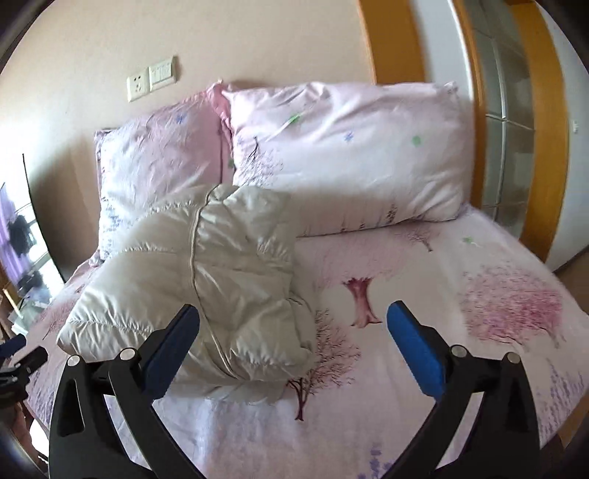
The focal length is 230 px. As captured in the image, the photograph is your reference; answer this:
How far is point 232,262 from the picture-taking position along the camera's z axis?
8.09 inches

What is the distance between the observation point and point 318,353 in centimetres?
23.1

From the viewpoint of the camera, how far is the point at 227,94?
40.6cm

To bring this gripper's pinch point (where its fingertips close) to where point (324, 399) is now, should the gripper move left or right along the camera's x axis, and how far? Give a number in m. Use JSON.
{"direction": "right", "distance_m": 0.028}

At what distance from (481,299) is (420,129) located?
12.72 inches

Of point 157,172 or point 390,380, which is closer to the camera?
point 390,380

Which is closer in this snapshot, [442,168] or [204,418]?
[204,418]

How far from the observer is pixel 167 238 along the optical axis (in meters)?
0.21

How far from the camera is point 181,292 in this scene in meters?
0.17

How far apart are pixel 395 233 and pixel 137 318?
17.82 inches

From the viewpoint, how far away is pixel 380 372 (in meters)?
0.20

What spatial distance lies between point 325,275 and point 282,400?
21.0cm

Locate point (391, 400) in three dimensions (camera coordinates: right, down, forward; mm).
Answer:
(94, 156, 163)

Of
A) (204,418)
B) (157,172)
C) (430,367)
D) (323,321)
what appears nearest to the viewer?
(430,367)

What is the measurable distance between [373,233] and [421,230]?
4.38 inches

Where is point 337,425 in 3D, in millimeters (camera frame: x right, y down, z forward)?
(39, 169, 153)

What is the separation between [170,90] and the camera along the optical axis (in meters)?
0.45

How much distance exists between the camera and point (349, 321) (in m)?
0.27

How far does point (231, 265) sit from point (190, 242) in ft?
0.18

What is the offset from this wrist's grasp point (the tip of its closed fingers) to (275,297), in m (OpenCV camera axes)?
(-0.017, 0.012, 0.059)

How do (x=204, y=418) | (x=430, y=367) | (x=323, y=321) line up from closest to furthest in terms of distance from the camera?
(x=430, y=367) → (x=204, y=418) → (x=323, y=321)

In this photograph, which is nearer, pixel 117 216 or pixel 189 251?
pixel 189 251

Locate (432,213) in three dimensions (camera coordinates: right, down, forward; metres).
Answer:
(0.307, -0.059, 0.432)

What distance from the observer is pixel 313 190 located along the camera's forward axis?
422 millimetres

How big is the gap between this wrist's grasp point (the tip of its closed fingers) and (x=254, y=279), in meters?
0.08

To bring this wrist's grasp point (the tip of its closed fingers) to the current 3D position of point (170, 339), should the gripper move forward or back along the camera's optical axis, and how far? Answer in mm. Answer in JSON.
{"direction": "back", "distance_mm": 51}

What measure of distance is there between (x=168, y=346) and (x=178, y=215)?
0.680 ft
